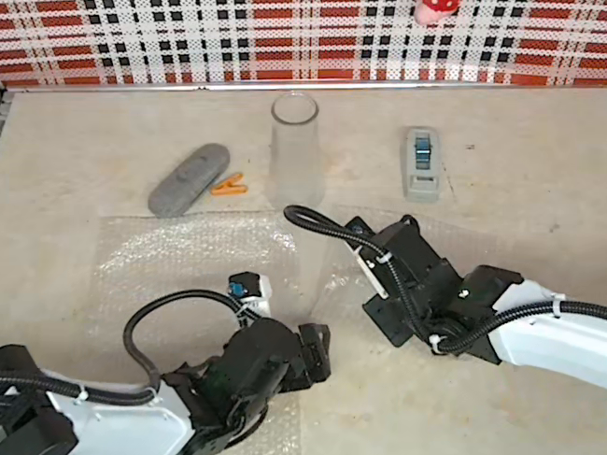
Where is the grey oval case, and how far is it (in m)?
(184, 186), 1.061 m
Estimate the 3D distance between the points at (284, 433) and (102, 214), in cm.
44.3
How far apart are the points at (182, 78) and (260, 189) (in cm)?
31.4
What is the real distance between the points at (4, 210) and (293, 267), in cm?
47.6
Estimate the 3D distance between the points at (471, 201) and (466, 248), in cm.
10.4
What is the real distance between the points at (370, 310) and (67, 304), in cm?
44.7
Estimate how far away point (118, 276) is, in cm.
99.0
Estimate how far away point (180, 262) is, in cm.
100.7
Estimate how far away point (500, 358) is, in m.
0.612
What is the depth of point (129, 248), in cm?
101.5
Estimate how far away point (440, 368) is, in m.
0.906
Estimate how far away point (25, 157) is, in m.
1.155
